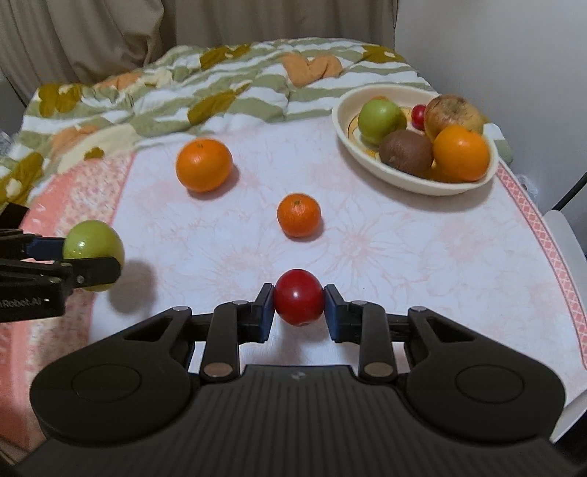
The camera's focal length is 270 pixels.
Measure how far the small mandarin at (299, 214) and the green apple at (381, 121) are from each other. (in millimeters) 136 mm
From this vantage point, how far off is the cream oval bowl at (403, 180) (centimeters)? 22.7 cm
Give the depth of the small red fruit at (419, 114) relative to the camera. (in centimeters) 29.9 cm
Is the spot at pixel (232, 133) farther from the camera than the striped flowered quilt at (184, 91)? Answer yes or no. No
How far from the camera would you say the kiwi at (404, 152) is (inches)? 9.1 in
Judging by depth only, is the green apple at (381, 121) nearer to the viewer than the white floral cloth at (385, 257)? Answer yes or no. No
